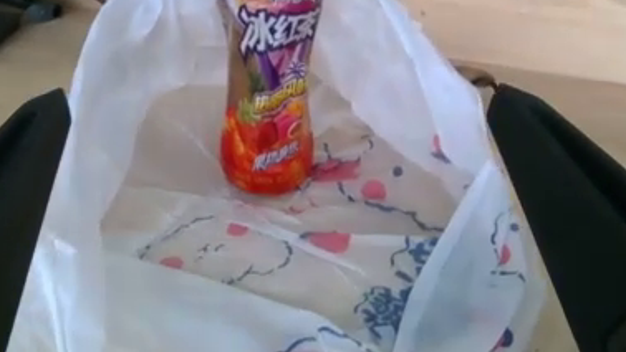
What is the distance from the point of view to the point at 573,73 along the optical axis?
1.813ft

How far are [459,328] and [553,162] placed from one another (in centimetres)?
18.3

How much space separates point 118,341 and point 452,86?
24.5cm

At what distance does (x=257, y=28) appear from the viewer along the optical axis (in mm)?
304

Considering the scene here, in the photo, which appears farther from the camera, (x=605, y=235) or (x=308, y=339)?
(x=308, y=339)

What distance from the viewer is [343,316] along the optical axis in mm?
290

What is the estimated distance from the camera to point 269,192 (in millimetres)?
372

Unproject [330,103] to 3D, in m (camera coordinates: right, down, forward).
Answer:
(0.012, -0.057, 0.427)

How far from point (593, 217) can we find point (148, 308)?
0.751 ft

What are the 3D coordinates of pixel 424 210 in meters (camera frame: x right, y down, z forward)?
(0.069, 0.021, 0.363)

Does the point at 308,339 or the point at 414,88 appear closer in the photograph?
the point at 308,339

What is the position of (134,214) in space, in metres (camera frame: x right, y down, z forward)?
(-0.114, 0.024, 0.337)

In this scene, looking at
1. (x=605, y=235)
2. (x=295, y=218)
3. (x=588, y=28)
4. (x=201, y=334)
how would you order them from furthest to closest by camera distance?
(x=588, y=28) > (x=295, y=218) > (x=201, y=334) > (x=605, y=235)

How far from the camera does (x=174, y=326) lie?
267mm

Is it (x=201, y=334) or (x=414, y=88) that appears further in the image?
(x=414, y=88)

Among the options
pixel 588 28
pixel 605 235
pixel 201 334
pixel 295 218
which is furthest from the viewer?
pixel 588 28

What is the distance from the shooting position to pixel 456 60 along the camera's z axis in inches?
22.45

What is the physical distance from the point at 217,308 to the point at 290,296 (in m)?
0.040

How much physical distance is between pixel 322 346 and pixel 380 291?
2.01 inches

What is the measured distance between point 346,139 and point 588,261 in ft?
1.079

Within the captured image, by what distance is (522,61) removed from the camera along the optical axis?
21.94 inches

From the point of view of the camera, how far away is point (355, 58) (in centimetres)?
37.3

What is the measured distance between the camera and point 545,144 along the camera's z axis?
107 millimetres
